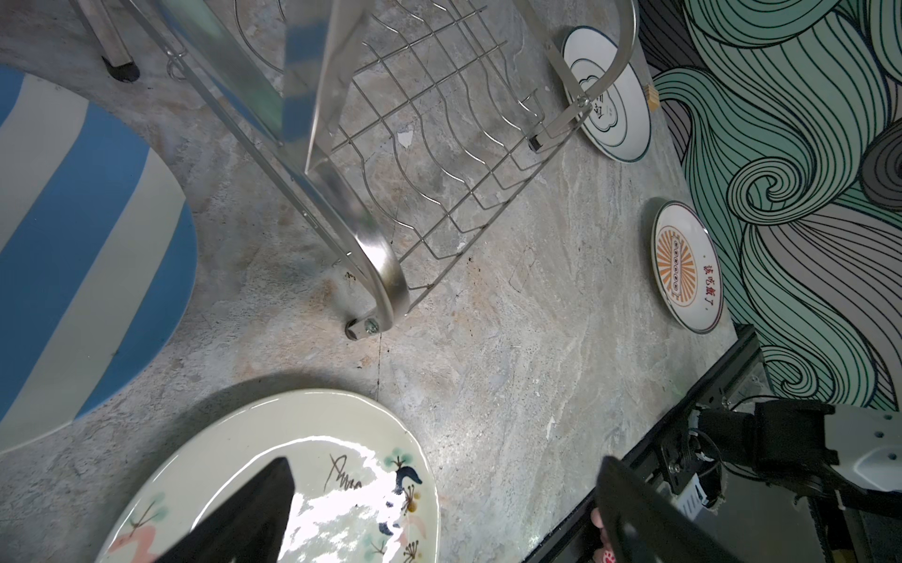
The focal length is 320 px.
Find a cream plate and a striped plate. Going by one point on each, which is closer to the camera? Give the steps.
Cream plate: pixel (684, 256), depth ~ 53.1 cm
Striped plate: pixel (98, 241), depth ~ 19.0 cm
Comparison: 19.0 < 53.1
Closer to the camera: striped plate
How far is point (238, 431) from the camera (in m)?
0.198
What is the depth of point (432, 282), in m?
0.299
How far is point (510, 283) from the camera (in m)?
0.345
